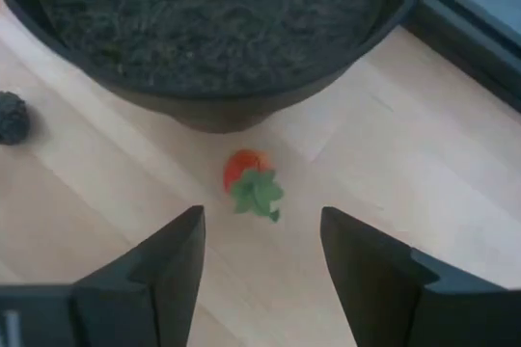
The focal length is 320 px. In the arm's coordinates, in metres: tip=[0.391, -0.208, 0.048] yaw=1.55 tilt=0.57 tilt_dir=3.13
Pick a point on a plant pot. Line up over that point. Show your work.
Plant pot: at (209, 58)
Going straight down, the gripper lands at: (259, 232)
Offset right in the image: about -0.018 m
Offset up in the image: about 0.047 m
Image right, in the arm's axes = (cos(yaw), sin(yaw)) = (cos(1.55), sin(1.55)) = (0.021, 1.000)
Image up, in the arm's axes = (-sin(yaw), cos(yaw)) = (-1.000, 0.021)
Move = offset right * image right + offset up * image up = -0.018 * (0.021, 1.000) + 0.047 * (-1.000, 0.021) = (-0.047, -0.017) m
New position = tip + move = (0.391, -0.208) + (-0.047, -0.017) = (0.344, -0.225) m
Distance to move = sqrt((-0.047)^2 + (-0.017)^2) = 0.050 m
Lined up to begin with (within 0.02 m)? 0.050 >= 0.02, so no
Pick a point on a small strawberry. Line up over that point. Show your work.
Small strawberry: at (248, 178)
Going straight down, the gripper lands at: (259, 232)
Offset right in the image: about -0.007 m
Offset up in the image: about 0.025 m
Image right, in the arm's axes = (cos(yaw), sin(yaw)) = (cos(1.55), sin(1.55)) = (0.021, 1.000)
Image up, in the arm's axes = (-sin(yaw), cos(yaw)) = (-1.000, 0.021)
Move = offset right * image right + offset up * image up = -0.007 * (0.021, 1.000) + 0.025 * (-1.000, 0.021) = (-0.025, -0.006) m
New position = tip + move = (0.391, -0.208) + (-0.025, -0.006) = (0.366, -0.214) m
Distance to move = sqrt((-0.025)^2 + (-0.006)^2) = 0.026 m
Lined up to begin with (within 0.02 m)? 0.026 >= 0.02, so no
